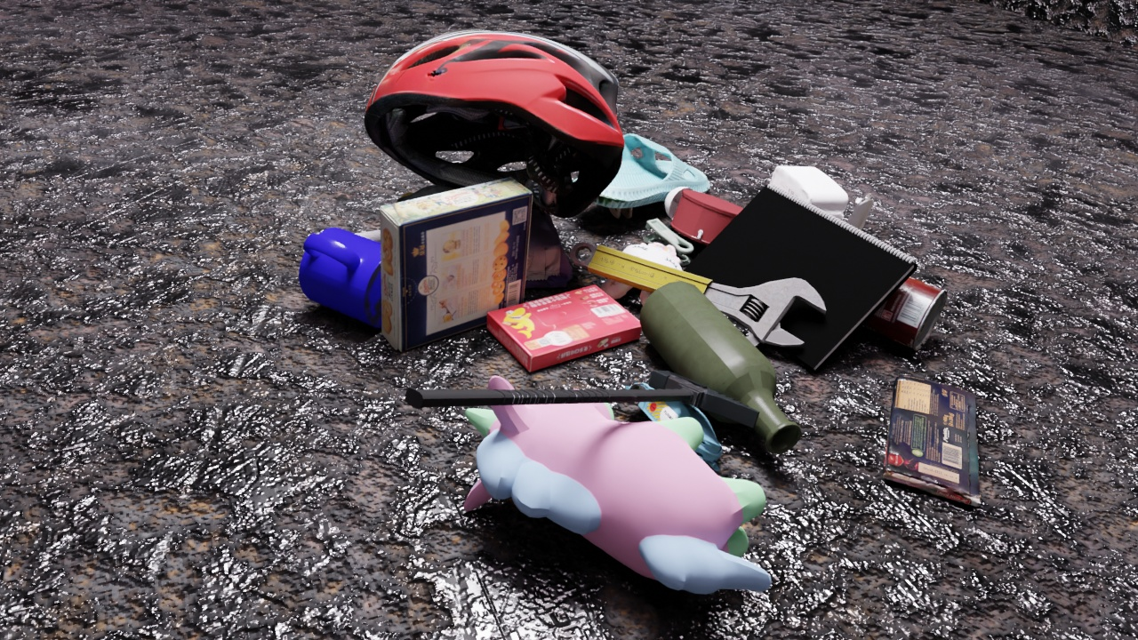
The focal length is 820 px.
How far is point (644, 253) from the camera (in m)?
0.900
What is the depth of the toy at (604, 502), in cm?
57.6
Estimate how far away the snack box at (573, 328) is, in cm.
82.3
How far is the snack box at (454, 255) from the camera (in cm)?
78.8
